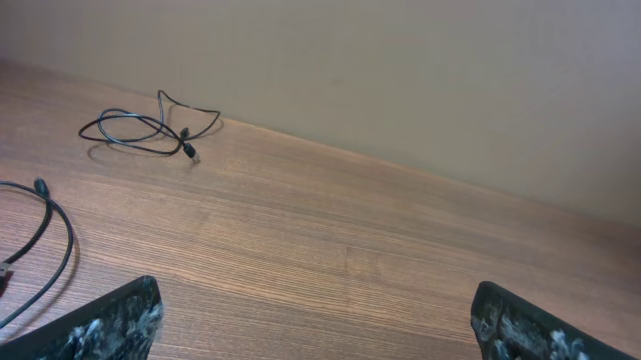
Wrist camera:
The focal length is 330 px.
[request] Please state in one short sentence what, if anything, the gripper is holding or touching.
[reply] The gripper does not appear to be holding anything.
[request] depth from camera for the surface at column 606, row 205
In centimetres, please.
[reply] 71.1 centimeters
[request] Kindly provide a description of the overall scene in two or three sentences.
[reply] The photograph shows a brown wood-grain surface set against a plain, pale wall. Dark cables lie on the left side of the surface, one loosely looped towards the back and another partly cut off by the left edge of the image. Two dark gripper fingers are visible at the lower left and lower right, and the middle of the surface is clear.
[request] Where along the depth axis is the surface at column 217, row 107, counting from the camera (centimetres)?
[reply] 60.8 centimeters
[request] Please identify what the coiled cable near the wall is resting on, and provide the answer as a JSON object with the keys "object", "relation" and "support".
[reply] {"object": "coiled cable", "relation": "on", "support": "wooden surface"}
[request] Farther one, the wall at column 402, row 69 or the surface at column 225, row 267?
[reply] the wall at column 402, row 69
